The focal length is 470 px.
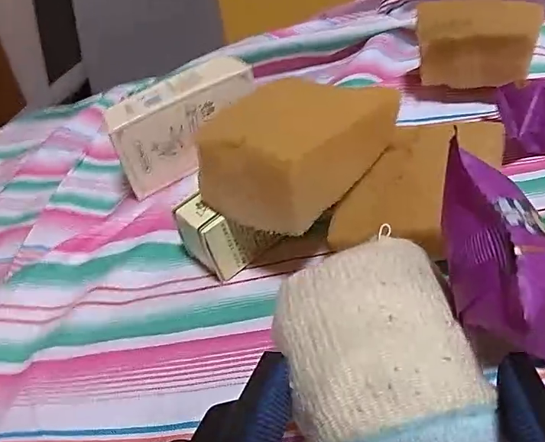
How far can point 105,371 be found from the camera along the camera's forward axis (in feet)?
0.593

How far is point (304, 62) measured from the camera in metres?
0.398

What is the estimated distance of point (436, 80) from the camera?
261mm

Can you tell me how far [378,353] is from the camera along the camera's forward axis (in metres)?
0.101

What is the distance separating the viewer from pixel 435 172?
6.76 inches

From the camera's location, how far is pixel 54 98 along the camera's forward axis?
3.066 ft

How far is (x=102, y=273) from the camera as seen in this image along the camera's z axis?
9.06 inches

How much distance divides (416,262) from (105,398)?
0.131 m

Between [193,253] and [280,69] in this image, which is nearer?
[193,253]

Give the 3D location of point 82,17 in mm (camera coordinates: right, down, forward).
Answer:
(-480, -471, 983)

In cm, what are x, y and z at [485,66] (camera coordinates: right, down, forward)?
(12.1, -9.3, 24.4)

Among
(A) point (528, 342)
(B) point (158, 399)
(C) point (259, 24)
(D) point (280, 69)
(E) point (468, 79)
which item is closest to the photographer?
(A) point (528, 342)

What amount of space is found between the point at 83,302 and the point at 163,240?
0.052 m

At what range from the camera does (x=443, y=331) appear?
0.339 feet

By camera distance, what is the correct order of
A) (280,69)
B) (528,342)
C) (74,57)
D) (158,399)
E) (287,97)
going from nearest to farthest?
(528,342) < (158,399) < (287,97) < (280,69) < (74,57)

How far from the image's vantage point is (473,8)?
0.813ft

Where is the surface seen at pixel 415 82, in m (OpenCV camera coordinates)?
(0.088, -0.090, 0.281)

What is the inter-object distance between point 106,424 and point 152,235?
10.3 cm

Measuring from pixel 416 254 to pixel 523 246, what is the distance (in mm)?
36

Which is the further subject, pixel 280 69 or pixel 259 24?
pixel 259 24

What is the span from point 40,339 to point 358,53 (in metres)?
0.295

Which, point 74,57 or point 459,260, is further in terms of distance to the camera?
point 74,57

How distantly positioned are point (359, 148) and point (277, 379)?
9.9 centimetres
